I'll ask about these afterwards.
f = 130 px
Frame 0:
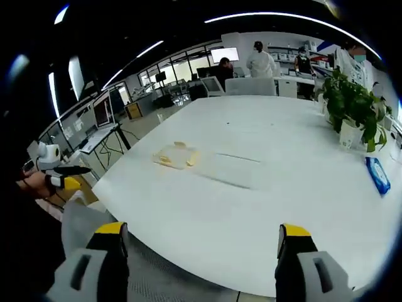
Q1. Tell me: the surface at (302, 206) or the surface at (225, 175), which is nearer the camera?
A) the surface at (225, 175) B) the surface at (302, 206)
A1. B

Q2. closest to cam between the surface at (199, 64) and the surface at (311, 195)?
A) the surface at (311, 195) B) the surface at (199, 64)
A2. A

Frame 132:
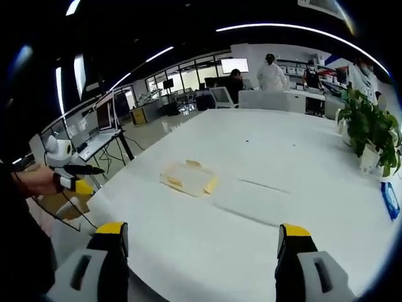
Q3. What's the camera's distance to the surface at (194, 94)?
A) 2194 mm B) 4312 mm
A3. B

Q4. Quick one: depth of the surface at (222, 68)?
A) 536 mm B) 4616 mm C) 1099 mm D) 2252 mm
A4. D

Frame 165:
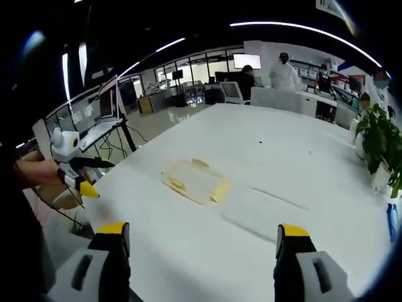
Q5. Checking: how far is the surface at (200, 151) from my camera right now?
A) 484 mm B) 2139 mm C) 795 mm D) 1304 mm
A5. A

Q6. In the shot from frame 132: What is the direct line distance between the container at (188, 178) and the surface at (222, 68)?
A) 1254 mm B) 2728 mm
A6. B

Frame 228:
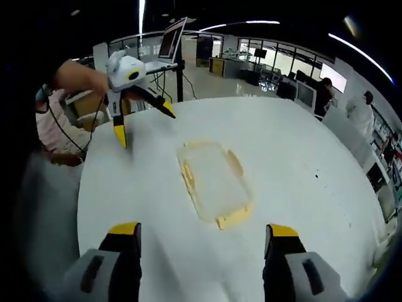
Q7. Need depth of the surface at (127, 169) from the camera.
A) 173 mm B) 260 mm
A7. B

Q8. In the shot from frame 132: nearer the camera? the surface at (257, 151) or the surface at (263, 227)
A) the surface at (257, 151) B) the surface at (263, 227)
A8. B

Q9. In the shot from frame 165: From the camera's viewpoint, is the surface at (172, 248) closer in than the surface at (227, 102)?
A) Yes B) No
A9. A

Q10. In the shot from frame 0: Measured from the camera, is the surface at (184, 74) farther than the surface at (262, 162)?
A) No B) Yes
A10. B

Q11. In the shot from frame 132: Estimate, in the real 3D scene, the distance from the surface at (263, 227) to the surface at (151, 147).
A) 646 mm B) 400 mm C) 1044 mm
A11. A

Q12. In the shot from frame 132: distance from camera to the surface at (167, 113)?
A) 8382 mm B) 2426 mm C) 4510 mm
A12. C

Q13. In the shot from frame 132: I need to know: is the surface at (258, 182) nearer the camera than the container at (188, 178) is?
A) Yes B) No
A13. A

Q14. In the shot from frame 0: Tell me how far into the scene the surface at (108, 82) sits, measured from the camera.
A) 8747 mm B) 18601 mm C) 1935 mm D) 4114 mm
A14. D

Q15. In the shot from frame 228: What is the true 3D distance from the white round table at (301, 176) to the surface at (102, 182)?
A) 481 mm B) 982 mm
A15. A

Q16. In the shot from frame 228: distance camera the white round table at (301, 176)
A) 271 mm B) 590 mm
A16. A

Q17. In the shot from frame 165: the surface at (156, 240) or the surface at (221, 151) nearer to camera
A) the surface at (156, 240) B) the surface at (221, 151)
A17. A

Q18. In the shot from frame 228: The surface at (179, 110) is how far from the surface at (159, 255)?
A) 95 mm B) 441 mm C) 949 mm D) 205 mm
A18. B

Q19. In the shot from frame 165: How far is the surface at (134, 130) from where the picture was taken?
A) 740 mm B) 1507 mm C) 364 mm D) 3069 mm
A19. D

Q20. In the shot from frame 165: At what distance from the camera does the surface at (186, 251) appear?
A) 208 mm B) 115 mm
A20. A

